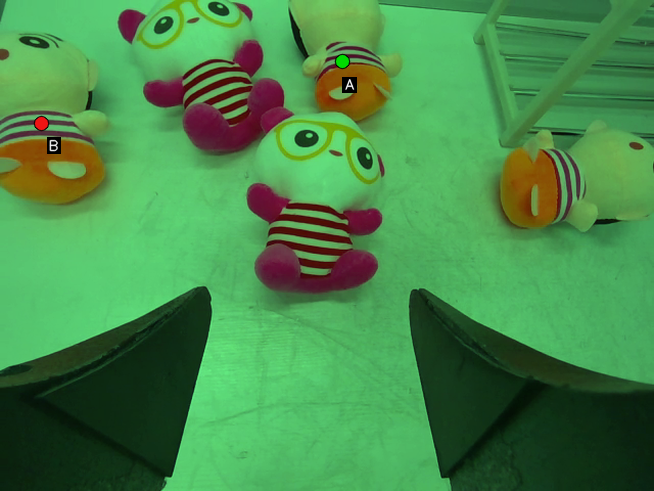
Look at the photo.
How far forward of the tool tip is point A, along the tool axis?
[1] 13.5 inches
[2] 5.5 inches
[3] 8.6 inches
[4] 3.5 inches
[1]
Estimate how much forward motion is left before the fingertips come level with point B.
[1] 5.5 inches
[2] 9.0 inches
[2]
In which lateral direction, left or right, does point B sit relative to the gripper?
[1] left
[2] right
[1]
